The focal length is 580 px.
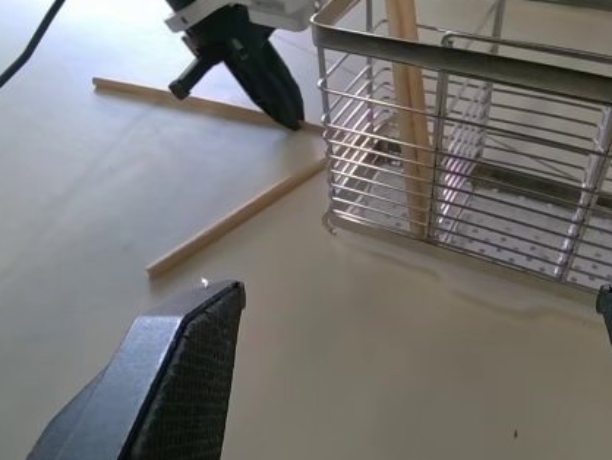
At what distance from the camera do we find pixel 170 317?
0.079 metres

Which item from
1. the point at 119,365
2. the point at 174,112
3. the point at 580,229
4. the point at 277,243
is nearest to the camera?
the point at 119,365

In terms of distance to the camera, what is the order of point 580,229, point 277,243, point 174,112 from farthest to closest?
point 174,112 > point 277,243 > point 580,229

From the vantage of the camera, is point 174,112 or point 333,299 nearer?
point 333,299

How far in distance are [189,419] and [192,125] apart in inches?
16.42

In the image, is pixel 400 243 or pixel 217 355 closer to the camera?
pixel 217 355

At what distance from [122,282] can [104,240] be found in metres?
0.042

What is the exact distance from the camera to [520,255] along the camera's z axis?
332 millimetres

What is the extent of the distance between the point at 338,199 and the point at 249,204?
2.47 inches

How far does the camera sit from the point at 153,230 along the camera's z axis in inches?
14.94

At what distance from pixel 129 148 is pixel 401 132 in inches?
9.08

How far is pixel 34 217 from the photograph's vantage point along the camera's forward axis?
0.401 meters

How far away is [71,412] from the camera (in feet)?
0.208

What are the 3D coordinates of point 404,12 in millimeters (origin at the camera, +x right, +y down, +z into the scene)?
(52, -114, 305)

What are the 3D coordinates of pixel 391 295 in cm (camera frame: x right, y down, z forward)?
(4.8, 3.7, 32.1)

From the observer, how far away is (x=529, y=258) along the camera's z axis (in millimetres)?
328

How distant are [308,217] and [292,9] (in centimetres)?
12.9

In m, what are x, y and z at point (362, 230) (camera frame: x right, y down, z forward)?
(0.035, 0.001, 0.359)

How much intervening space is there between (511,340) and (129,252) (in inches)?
9.20

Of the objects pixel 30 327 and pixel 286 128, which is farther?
pixel 286 128

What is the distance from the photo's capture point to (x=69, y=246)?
1.234 feet

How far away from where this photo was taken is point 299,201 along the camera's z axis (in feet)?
1.272

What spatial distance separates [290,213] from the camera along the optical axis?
0.379m
